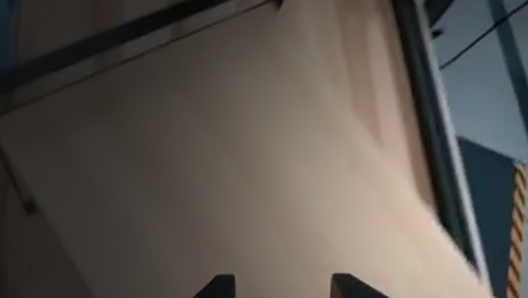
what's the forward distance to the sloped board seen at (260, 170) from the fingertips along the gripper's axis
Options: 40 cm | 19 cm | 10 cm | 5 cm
19 cm
